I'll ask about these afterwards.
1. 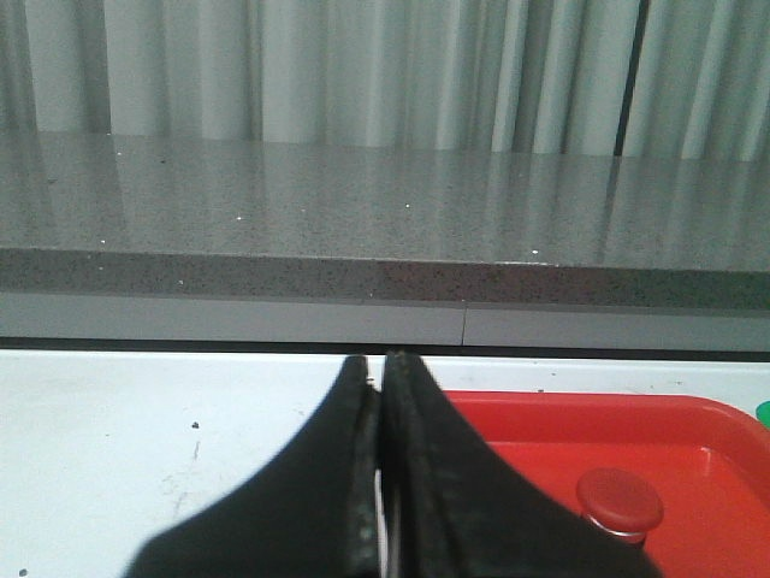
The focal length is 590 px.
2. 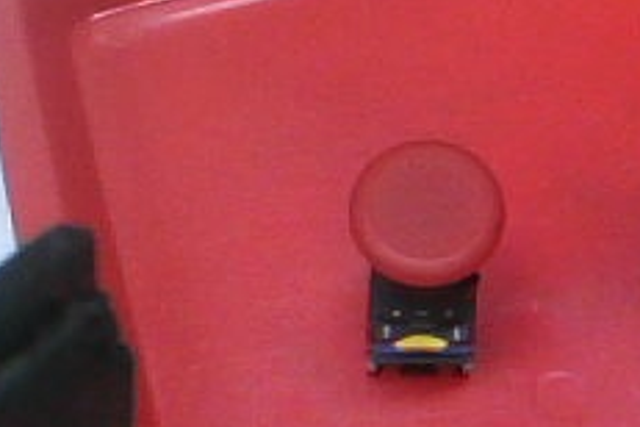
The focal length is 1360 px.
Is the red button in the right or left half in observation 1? Right.
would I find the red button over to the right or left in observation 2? Right.
